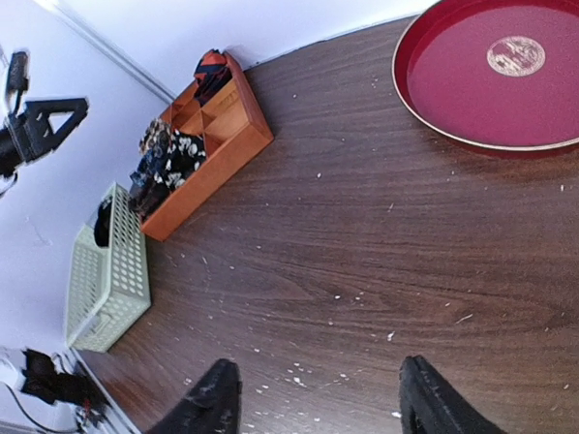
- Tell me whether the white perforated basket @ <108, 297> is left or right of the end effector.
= left
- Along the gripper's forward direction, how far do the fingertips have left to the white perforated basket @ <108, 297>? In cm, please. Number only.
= 25.5
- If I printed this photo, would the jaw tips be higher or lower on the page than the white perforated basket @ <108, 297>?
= lower
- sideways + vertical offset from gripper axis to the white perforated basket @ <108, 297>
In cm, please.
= 30.6 left; 20.8 down
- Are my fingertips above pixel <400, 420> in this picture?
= yes
